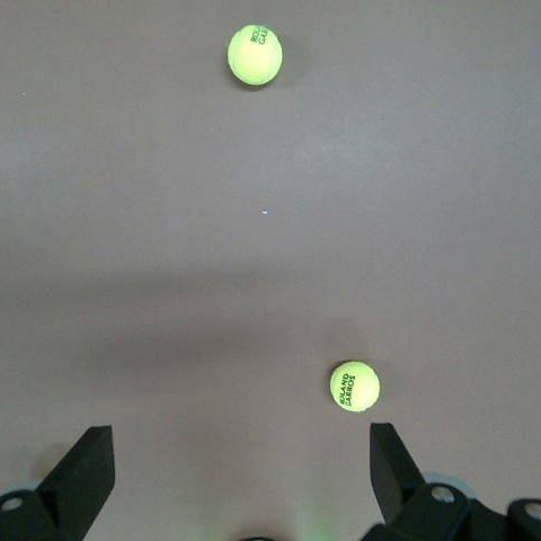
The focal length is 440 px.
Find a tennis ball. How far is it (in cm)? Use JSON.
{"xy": [254, 47], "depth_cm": 52.3}
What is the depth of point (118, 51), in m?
0.579
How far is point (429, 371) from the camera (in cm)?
64.7
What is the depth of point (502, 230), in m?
0.610
